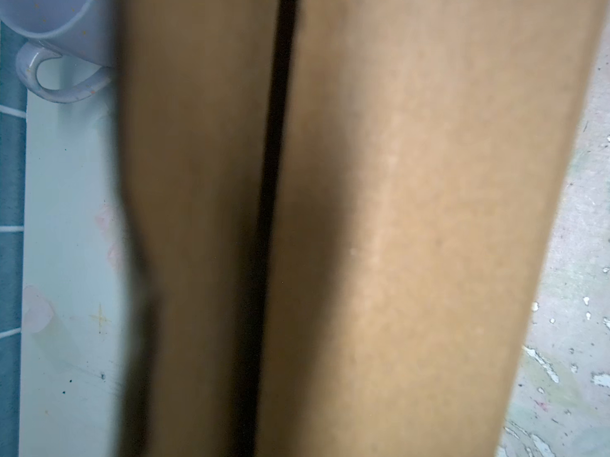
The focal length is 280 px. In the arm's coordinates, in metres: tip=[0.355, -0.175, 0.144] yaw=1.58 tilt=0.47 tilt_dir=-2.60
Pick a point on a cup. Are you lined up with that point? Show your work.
Cup: at (73, 27)
Going straight down, the gripper lands at: (384, 297)
Offset right in the image: about -0.191 m
Offset up in the image: about 0.177 m
Image right, in the arm's axes = (cos(yaw), sin(yaw)) = (cos(1.58), sin(1.58)) = (-0.009, 1.000)
Image up, in the arm's axes = (-sin(yaw), cos(yaw)) = (-1.000, -0.009)
Move = offset right * image right + offset up * image up = -0.191 * (-0.009, 1.000) + 0.177 * (-1.000, -0.009) = (-0.175, -0.193) m
Target = tip + move = (0.355, -0.175) + (-0.175, -0.193) = (0.180, -0.368) m
Distance to move = sqrt((-0.175)^2 + (-0.193)^2) = 0.261 m
Lined up (within 0.02 m)? 0.261 >= 0.02, so no
